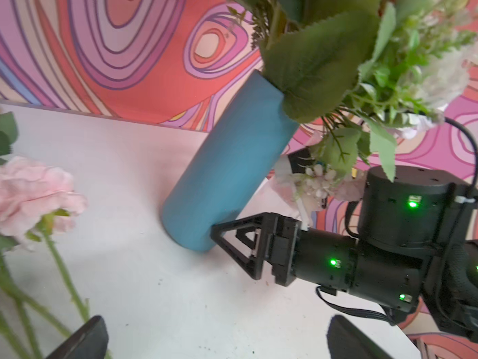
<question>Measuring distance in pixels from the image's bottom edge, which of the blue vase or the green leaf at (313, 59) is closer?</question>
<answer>the blue vase</answer>
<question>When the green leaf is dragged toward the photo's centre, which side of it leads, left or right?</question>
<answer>left</answer>
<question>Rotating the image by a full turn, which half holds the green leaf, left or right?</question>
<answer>right</answer>
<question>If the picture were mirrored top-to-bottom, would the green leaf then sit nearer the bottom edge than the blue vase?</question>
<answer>yes</answer>
